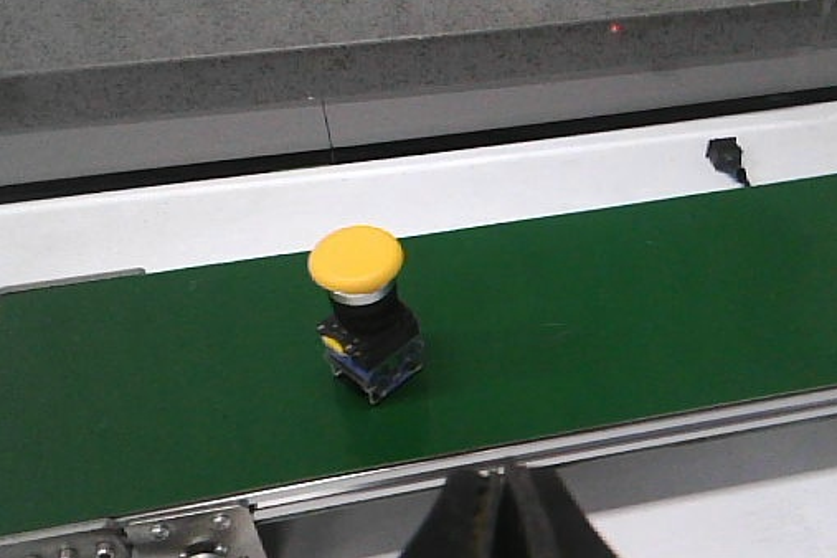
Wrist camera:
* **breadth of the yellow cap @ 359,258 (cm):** 4
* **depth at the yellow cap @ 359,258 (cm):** 32
